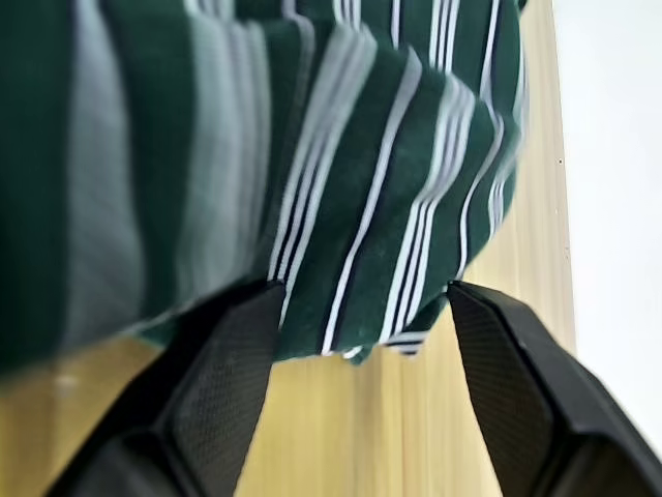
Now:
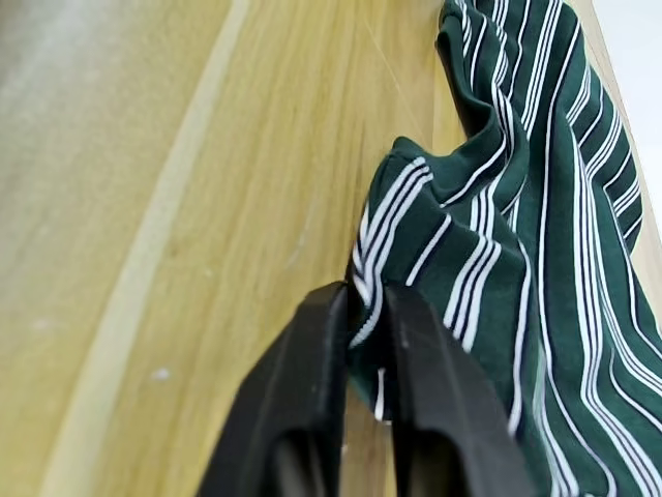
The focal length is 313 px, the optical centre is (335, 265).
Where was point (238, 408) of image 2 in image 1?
on the gripper
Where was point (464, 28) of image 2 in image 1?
out of view
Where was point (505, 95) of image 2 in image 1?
out of view
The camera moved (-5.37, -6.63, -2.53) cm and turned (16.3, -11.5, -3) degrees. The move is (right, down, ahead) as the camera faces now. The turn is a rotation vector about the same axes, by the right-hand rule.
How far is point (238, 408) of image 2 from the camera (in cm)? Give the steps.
In image 1: it moves with the camera, so can't triangulate
Estimated depth ≈ 5.8 cm
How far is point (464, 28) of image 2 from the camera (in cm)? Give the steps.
In image 1: out of view, so can't triangulate
Estimated depth ≈ 21.0 cm
